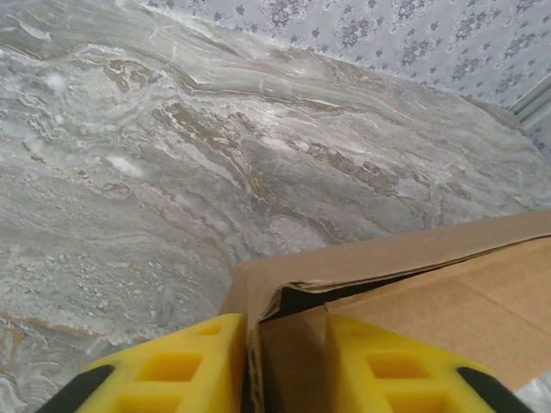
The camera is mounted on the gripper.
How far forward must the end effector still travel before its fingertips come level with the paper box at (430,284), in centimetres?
3.1 cm
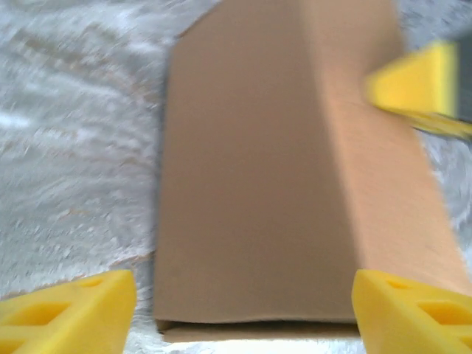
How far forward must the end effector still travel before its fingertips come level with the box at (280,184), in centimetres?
7.1 cm
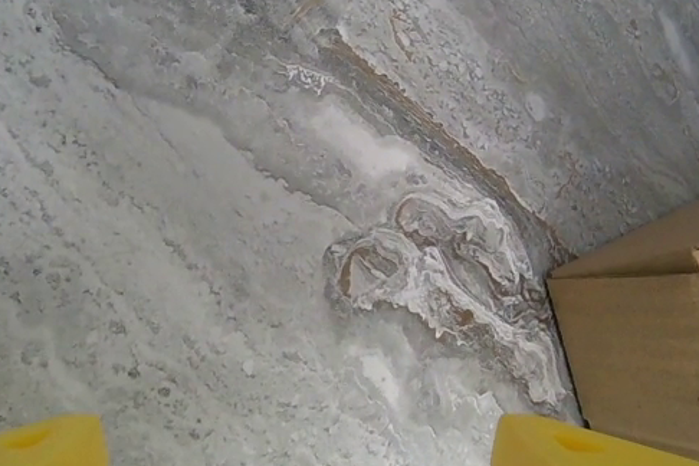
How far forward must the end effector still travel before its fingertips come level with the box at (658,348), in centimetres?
6.3 cm
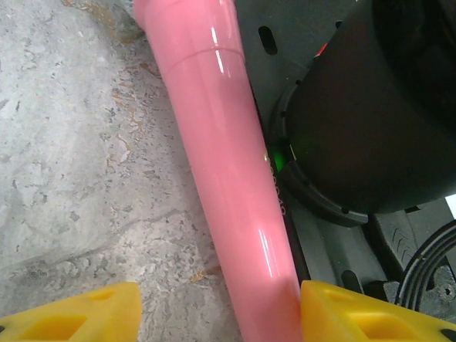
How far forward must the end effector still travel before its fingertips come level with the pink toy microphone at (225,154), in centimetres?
2.1 cm
